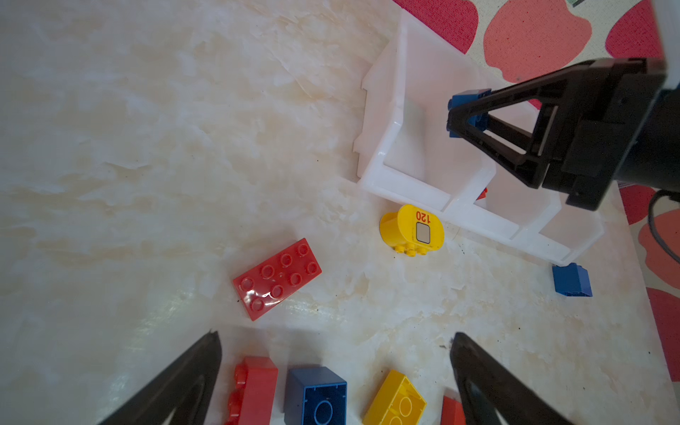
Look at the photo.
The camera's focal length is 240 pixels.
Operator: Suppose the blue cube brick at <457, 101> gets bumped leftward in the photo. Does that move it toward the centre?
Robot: yes
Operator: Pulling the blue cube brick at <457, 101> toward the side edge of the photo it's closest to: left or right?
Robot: right
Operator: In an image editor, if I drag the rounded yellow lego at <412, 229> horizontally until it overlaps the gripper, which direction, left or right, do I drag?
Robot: left
